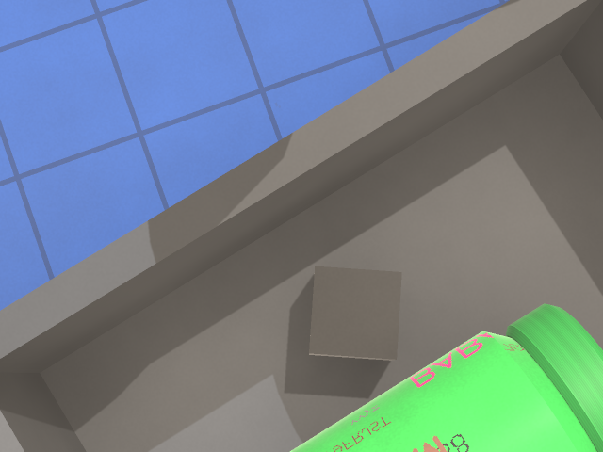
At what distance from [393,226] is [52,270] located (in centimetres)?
10.2

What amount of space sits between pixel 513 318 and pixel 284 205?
81mm

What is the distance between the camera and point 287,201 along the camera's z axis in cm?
34.5

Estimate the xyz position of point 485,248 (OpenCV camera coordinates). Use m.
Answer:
(0.054, 0.007, 0.385)

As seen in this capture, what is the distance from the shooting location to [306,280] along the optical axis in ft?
1.26

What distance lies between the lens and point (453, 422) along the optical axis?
32.3 cm

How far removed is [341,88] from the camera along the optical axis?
393 millimetres

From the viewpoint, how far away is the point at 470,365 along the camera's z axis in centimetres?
33.3

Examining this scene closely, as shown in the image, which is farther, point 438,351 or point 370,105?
point 438,351

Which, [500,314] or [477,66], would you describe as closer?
[477,66]

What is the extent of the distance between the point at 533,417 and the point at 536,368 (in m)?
0.01

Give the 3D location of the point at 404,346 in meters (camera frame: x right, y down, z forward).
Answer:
(0.030, 0.035, 0.382)

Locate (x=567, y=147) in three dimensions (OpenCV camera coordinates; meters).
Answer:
(0.079, -0.023, 0.388)

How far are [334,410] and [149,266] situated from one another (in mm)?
92

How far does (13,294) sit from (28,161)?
0.04m

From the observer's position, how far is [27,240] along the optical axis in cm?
38.9

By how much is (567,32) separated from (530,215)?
0.06m

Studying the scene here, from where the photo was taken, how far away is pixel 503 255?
384mm

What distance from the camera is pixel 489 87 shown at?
367 millimetres

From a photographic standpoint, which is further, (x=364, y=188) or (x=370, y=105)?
(x=364, y=188)

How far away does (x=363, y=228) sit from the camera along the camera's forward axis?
38.6 cm
